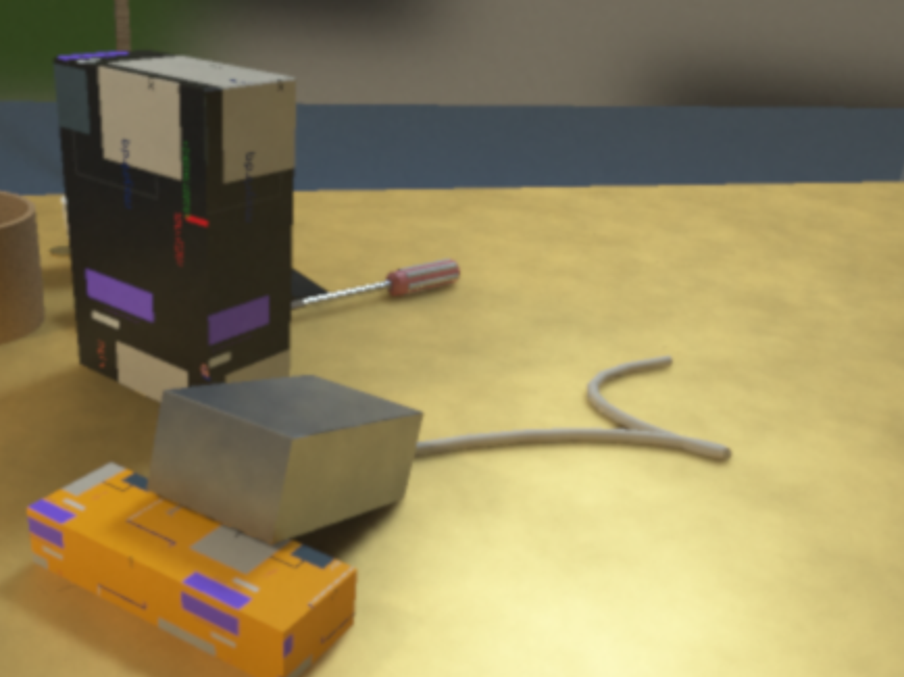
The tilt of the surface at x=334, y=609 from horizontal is 90°.
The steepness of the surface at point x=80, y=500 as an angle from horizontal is 0°.
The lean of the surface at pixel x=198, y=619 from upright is 0°.
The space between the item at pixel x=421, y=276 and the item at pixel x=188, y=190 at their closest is 74 mm.
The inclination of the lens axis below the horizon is 22°.
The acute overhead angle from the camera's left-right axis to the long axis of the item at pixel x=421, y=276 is 43°.
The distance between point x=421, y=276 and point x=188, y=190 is 253 mm.
